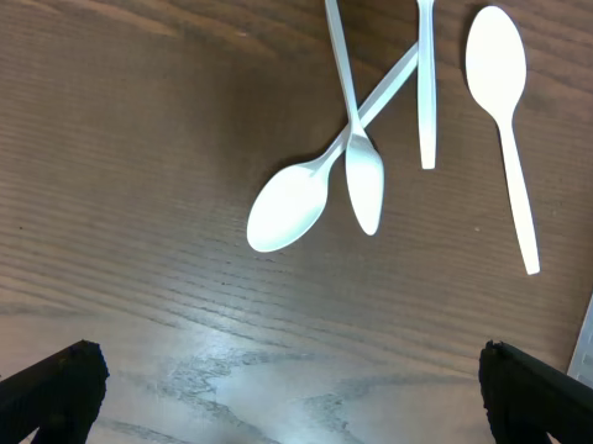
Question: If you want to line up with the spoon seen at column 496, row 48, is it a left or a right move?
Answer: Right, no doubt.

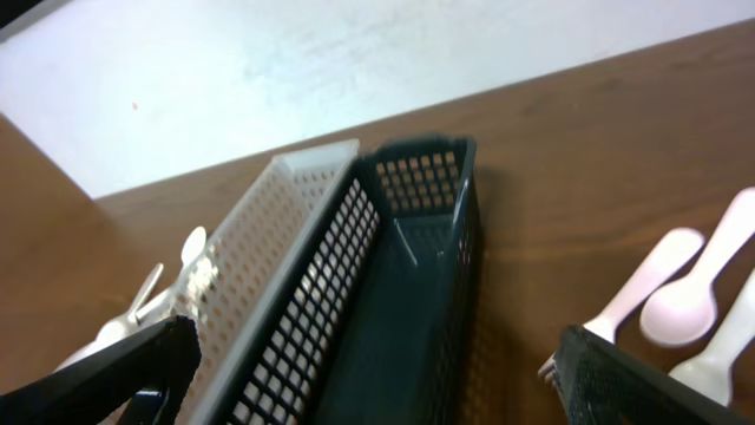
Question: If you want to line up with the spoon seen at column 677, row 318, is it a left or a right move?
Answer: Right, no doubt.

